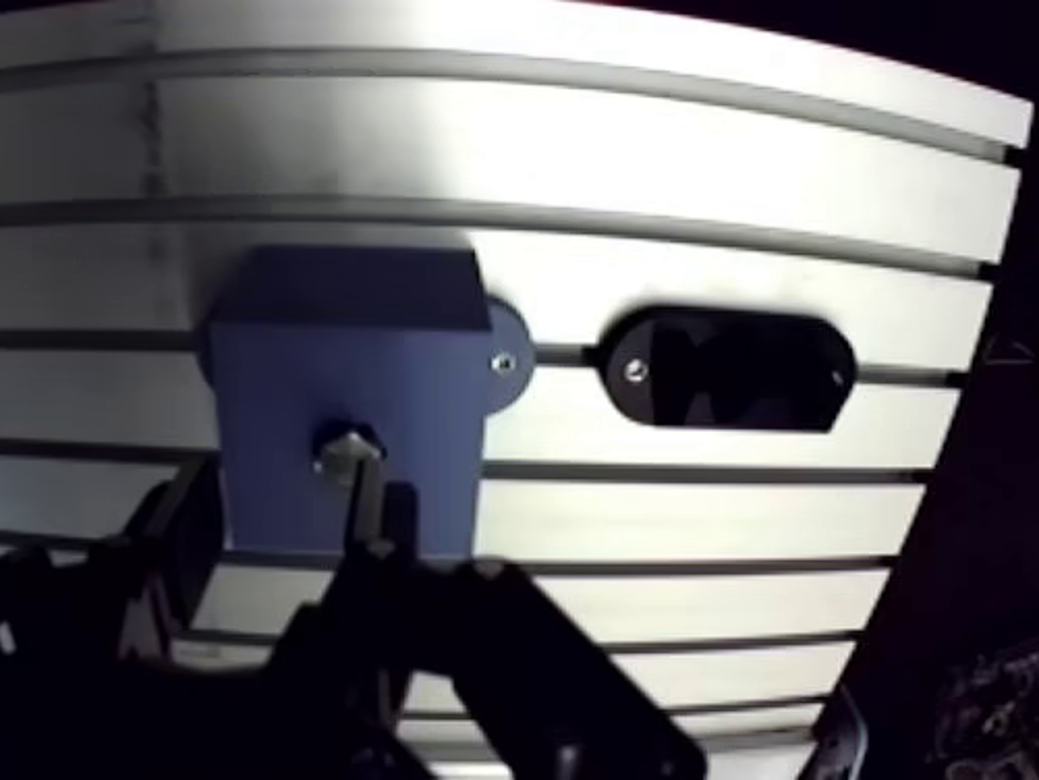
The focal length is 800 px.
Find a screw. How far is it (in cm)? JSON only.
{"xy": [637, 370], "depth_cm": 27.6}
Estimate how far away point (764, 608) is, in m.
0.348
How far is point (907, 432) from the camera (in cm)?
30.1
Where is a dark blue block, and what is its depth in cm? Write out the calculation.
Pixel: (347, 328)
Edges: (217, 398), (491, 403)
Apparent span = sqrt((491 - 217)**2 + (403 - 398)**2) = 274 px
Physical span ~ 7.4 cm
Depth = focal length * physical span / apparent span = 800 * 7.4 / 274 = 21.6 cm
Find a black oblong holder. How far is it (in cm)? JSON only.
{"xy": [701, 366], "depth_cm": 25.9}
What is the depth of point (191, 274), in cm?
26.7
